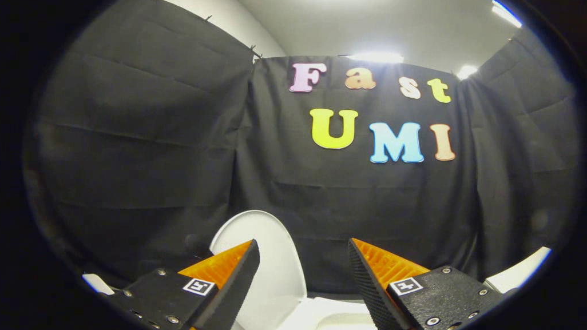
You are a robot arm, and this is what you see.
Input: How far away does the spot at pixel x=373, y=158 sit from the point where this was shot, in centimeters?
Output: Maybe 108.3 centimeters.
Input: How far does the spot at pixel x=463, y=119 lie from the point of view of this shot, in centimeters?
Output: Looks like 95.1 centimeters.
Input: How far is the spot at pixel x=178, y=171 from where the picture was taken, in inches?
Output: I'd estimate 32.7 inches.
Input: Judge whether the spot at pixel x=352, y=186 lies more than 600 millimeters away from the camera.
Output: Yes.
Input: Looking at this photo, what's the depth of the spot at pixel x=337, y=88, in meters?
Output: I'd estimate 1.228 meters.
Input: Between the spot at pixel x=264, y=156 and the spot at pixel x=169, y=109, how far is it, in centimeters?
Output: About 65.8 centimeters, straight-line.
